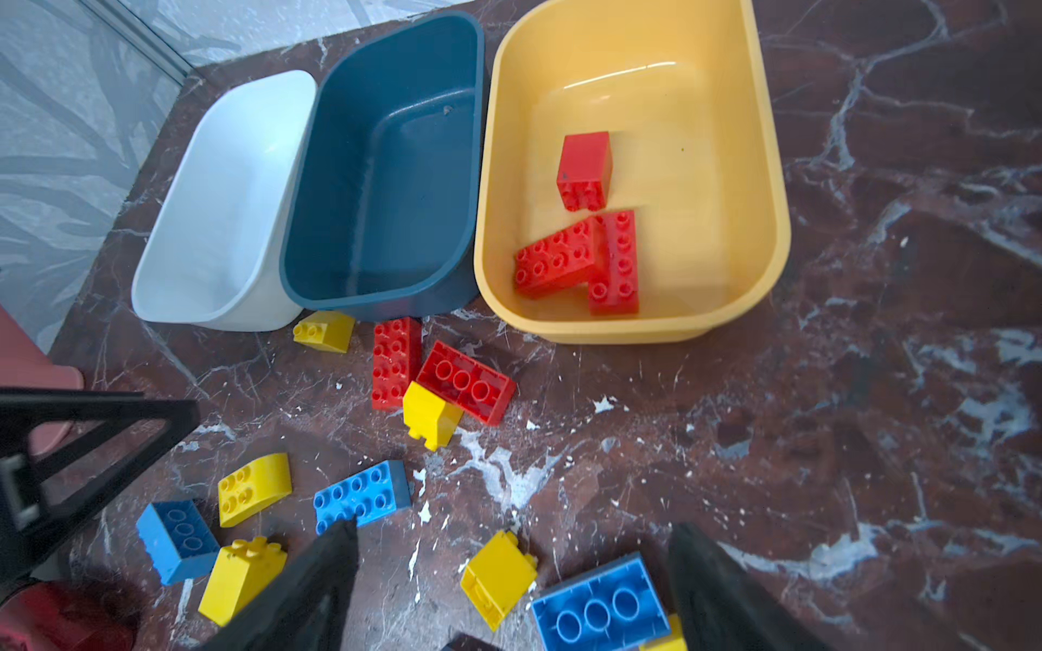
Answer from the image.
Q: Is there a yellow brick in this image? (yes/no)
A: yes
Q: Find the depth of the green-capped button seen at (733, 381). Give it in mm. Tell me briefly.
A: I don't see a green-capped button.
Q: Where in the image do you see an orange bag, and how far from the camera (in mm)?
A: No orange bag in view, so I can't say.
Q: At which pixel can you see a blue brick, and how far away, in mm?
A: (597, 605), 195 mm
